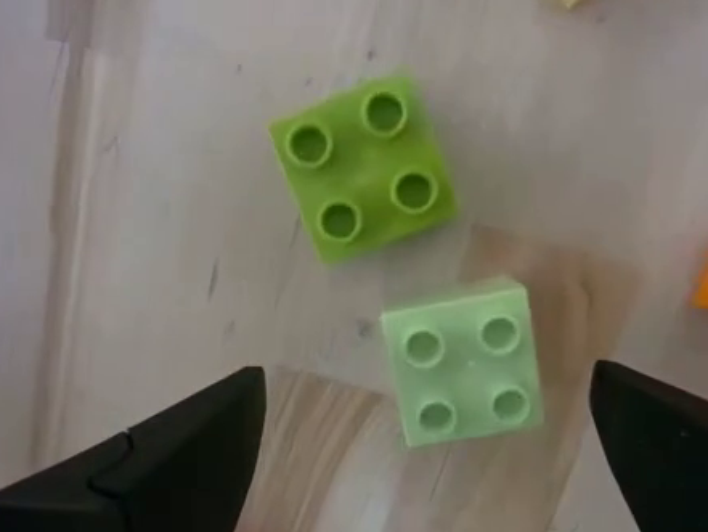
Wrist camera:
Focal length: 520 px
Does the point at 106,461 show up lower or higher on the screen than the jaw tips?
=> Lower.
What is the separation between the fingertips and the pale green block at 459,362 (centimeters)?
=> 0.9 centimeters.
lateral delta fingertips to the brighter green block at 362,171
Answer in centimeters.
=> 1.4 centimeters to the left.
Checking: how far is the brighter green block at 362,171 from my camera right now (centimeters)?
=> 10.6 centimeters.
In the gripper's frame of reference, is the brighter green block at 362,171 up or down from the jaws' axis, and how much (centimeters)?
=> 4.3 centimeters up.
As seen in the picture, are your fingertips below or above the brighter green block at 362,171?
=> Below.
